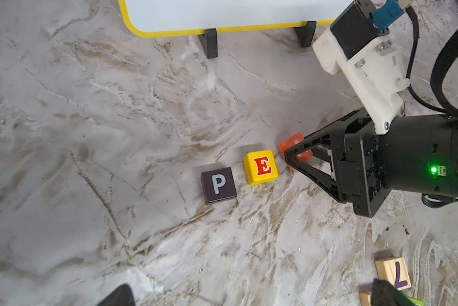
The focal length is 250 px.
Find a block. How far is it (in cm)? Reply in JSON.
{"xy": [260, 166], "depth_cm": 25.6}
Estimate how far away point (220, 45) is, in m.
0.308
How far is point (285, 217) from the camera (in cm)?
26.8
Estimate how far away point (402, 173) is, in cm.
18.5
